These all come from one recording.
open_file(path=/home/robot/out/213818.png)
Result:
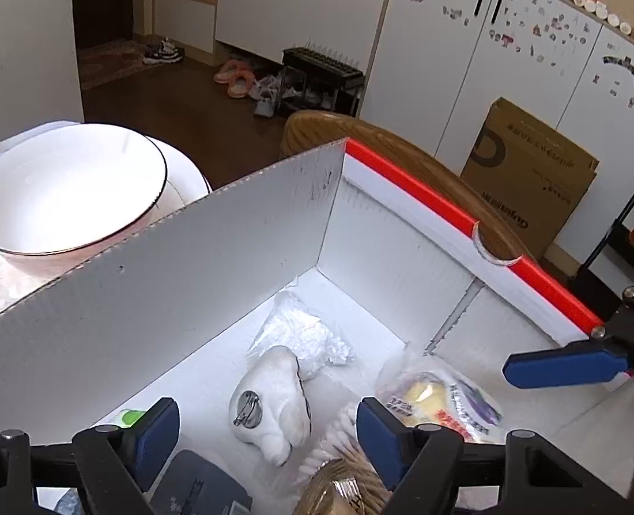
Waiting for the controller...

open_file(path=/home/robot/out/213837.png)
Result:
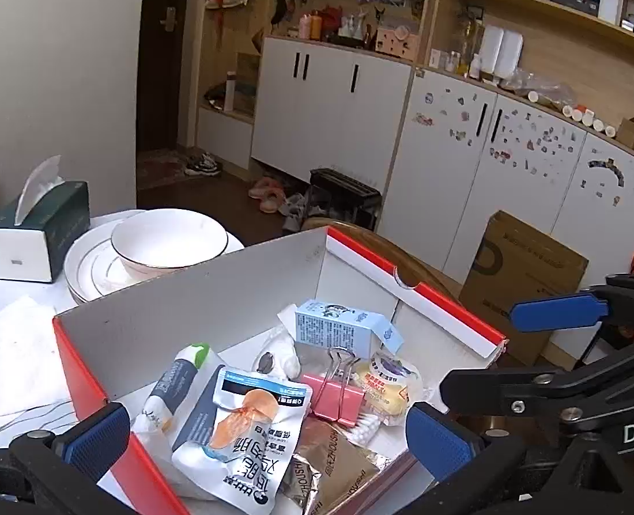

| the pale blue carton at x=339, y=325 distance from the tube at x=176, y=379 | 0.14 m |
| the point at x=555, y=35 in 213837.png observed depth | 1.57 m |
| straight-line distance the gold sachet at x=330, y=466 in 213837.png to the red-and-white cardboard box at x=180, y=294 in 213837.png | 0.18 m |
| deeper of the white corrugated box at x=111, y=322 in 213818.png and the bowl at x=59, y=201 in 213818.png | the bowl |
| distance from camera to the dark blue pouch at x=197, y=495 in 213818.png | 0.15 m |
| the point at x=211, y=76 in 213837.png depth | 2.86 m |
